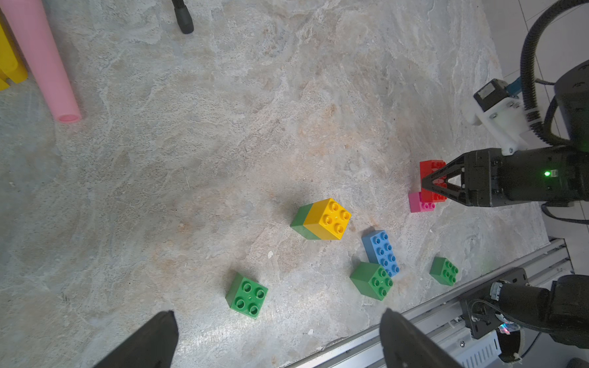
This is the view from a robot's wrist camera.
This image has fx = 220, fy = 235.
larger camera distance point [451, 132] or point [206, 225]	point [451, 132]
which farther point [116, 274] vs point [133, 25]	point [133, 25]
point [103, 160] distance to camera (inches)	8.7
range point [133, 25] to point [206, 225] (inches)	9.6
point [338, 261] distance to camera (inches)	12.4
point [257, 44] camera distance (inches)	12.9
